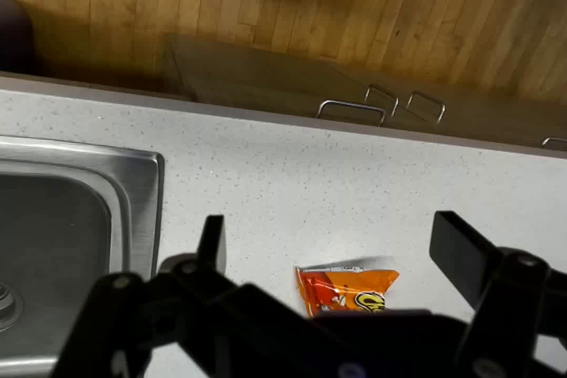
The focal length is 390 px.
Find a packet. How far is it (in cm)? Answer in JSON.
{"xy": [347, 289], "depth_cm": 46.9}
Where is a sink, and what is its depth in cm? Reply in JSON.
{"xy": [142, 184], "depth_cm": 37.5}
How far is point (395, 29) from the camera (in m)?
1.27
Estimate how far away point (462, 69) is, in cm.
141.4
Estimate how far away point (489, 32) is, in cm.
137.1
